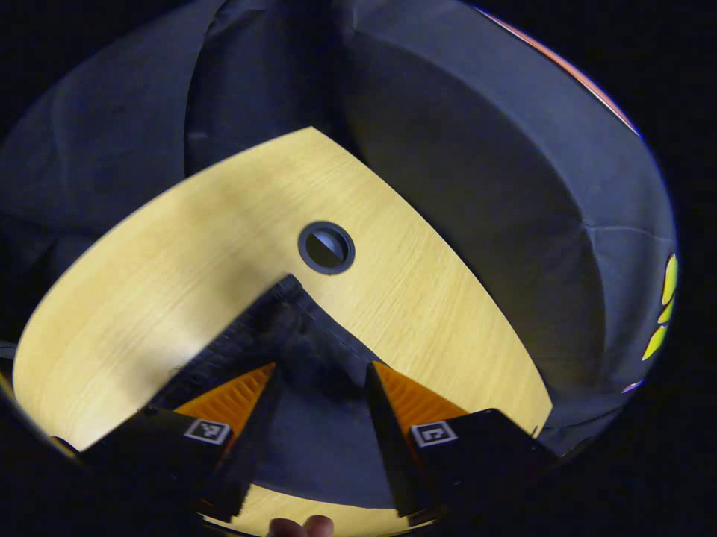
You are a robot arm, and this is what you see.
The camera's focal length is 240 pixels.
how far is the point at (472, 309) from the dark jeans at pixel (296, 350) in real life 24.7 cm
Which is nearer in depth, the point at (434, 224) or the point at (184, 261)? the point at (184, 261)
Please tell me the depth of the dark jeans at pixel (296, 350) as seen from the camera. 16.1 cm
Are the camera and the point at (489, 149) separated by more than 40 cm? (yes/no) no
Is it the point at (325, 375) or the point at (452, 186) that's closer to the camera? the point at (325, 375)
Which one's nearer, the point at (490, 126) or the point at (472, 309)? the point at (490, 126)
